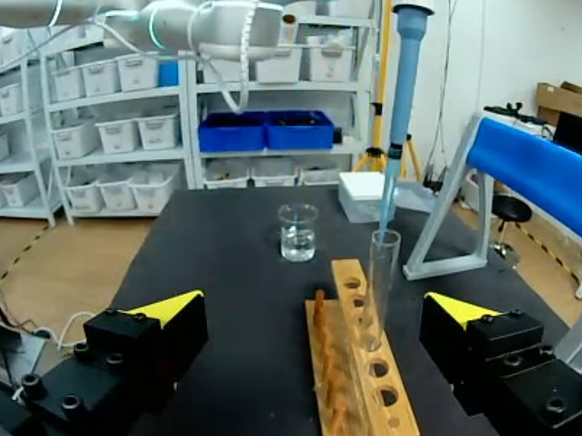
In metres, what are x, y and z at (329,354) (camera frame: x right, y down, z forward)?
(0.041, 0.155, 0.322)

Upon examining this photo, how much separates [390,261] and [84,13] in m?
0.66

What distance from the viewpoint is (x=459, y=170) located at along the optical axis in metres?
0.38

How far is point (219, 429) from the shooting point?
258mm

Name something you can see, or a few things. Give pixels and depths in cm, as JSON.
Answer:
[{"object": "test tube", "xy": [381, 287], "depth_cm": 22.1}]

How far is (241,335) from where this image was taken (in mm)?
382

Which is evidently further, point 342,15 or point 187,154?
point 187,154

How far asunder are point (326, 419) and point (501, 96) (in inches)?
125.83

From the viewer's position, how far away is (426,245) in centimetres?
44.4

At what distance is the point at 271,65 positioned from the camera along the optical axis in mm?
1600

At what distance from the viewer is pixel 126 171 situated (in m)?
2.16

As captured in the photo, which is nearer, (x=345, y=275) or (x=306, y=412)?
(x=306, y=412)

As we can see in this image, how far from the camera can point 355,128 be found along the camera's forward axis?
2.28 m

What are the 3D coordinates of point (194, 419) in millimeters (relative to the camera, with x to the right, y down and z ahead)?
(-107, 219, 267)

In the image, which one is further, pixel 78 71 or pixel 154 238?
pixel 78 71

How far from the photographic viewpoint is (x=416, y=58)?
141 mm

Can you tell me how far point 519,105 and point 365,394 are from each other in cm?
252.7

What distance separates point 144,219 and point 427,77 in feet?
8.48
